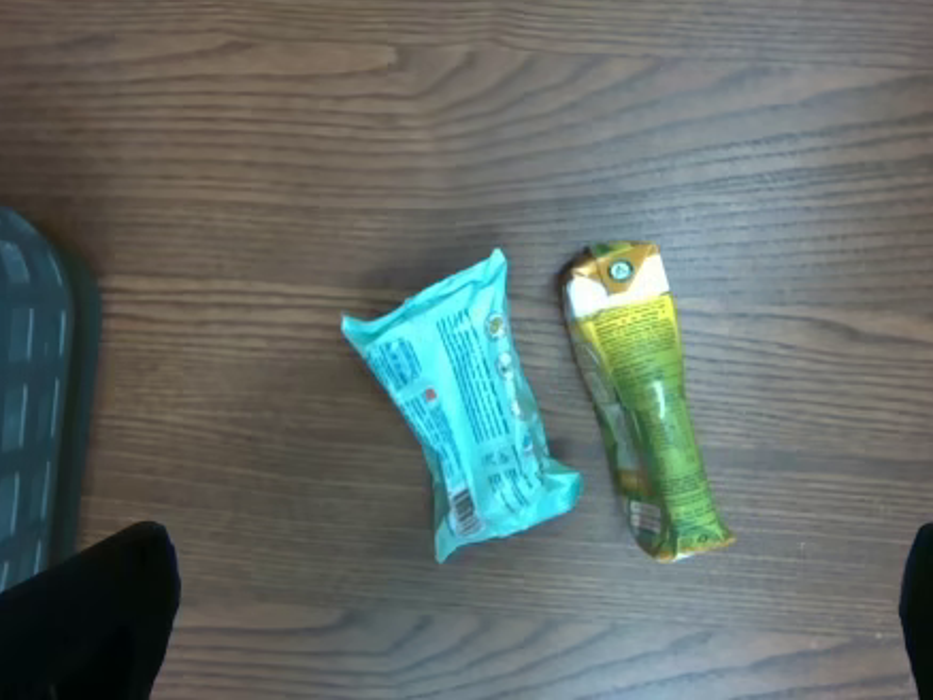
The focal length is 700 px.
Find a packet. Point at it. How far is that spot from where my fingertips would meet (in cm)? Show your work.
Where the fingertips would meet: at (521, 564), depth ≈ 9.5 cm
Packet: at (435, 350), depth ≈ 31.6 cm
Ahead = object depth - fingertip depth = 31.6 - 9.5 = 22.1 cm
Right of the fingertips ≈ -4.1 cm
Down from the fingertips ≈ -2.0 cm
Straight-line distance = √(ahead² + right² + down²) = √(22.1² + (-4.1)² + (-2.0)²) = 22.6 cm
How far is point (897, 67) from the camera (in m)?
0.342
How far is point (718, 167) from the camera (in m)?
0.344
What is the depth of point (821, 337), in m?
0.343
